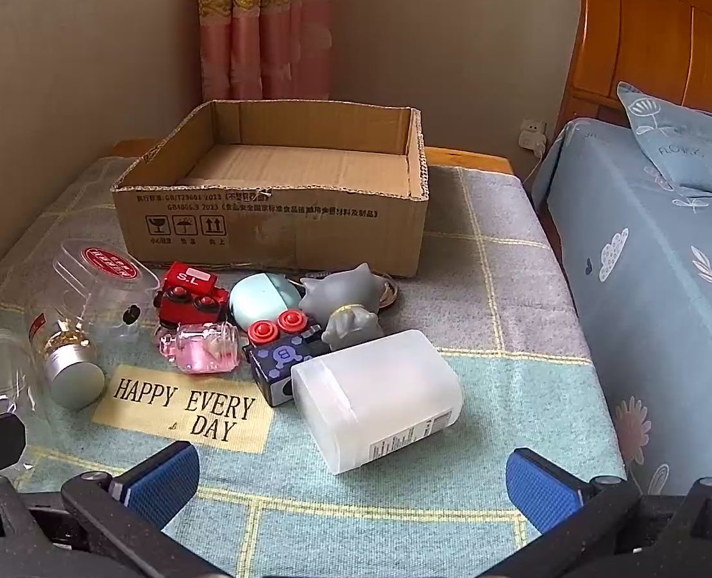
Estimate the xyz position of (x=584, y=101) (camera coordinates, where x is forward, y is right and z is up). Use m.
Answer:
(1.191, 0.649, 0.555)

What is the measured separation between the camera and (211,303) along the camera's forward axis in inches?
12.44

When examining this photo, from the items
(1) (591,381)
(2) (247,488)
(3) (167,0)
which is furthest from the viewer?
(3) (167,0)

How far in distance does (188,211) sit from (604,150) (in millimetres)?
1021

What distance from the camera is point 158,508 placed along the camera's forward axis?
0.10 meters

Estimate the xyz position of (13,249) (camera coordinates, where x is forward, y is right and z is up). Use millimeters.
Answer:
(416, -366, 53)

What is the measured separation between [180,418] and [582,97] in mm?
1343

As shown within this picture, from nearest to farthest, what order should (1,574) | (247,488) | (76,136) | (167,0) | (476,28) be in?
(1,574), (247,488), (76,136), (167,0), (476,28)

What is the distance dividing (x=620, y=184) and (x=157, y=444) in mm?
983

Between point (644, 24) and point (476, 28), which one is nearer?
point (644, 24)

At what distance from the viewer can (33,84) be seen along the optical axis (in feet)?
1.39

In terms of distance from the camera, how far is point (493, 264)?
1.375 ft

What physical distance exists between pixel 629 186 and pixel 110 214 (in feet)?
3.10

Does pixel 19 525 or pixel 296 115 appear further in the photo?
pixel 296 115

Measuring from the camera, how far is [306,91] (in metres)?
1.11

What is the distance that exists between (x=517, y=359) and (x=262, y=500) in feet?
0.67

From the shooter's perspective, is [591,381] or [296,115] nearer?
[591,381]

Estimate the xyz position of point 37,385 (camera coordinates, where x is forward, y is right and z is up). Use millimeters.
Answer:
(287, -232, -64)

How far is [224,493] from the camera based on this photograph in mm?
239

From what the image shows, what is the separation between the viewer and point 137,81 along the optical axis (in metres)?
0.66

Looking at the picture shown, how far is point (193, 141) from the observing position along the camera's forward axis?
49.6 cm

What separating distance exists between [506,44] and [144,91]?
1.10 m

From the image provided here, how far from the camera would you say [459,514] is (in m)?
0.24
